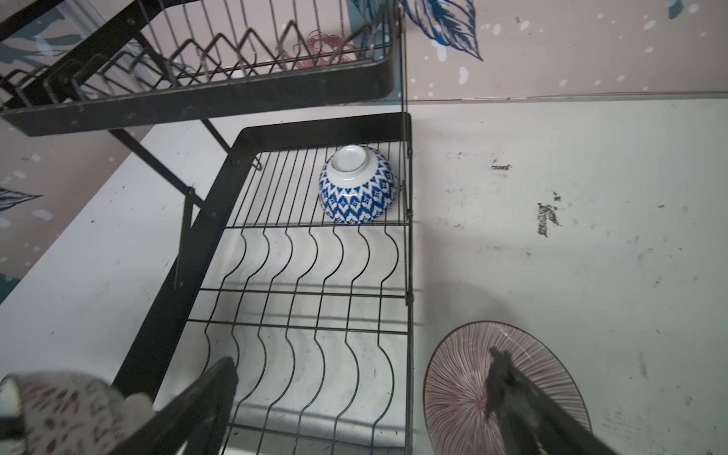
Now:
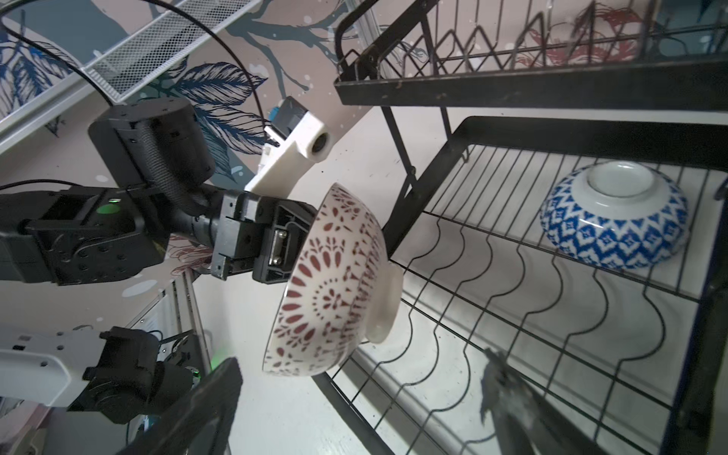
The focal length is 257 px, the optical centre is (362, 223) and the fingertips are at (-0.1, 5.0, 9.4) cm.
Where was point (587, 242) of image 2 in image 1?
[346, 209]
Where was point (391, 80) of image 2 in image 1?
[70, 104]
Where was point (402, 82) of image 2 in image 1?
[81, 105]
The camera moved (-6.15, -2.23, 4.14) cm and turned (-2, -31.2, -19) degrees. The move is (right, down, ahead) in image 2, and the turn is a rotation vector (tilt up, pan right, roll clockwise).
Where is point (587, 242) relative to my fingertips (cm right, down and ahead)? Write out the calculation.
Match in image 1: (346, 209)
Lens distortion: small
With the camera's turn undone = (346, 209) rotated by (2, 31.2, 19) degrees = (502, 218)
Parallax in x = 502 - 587 = -85 px
Pixels from centre = 502 - 362 = 140 px
Depth = (focal length * move right - pixels from centre * move ahead) / parallax = (257 * (-6.15) - 140 * 4.14) / (-85) = (-1580.55 - 579.6) / (-85) = -2160.15 / (-85) = 25.4 cm
Right of the camera = (x - centre x) * depth / focal length = (587 - 362) * 25.4 / 257 = 22.2 cm
Down from the camera = (y - centre y) * depth / focal length = (242 - 223) * 25.4 / 257 = 1.9 cm
Offset = (right, down, depth) - fingertips = (22.2, 1.9, 25.4) - (-0.1, 5.0, 9.4) = (22.3, -3.1, 16.0) cm
Is that point where the fingertips would close? no
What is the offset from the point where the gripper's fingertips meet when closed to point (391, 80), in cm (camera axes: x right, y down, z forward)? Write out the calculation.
Match in image 1: (70, 104)
Lens distortion: small
With the camera's turn undone = (70, 104) rotated by (2, 31.2, 19) degrees = (313, 83)
Parallax in x = 313 - 391 = -78 px
Pixels from centre = 313 - 362 = -49 px
Depth = (focal length * move right - pixels from centre * move ahead) / parallax = (257 * (-6.15) - (-49) * 4.14) / (-78) = (-1580.55 - (-202.86)) / (-78) = -1377.69 / (-78) = 17.7 cm
Right of the camera ≈ 2.0 cm
Down from the camera ≈ -9.2 cm
Offset = (right, down, depth) - fingertips = (2.0, -9.2, 17.7) - (-0.1, 5.0, 9.4) = (2.1, -14.2, 8.3) cm
Is that point where the fingertips would close? no
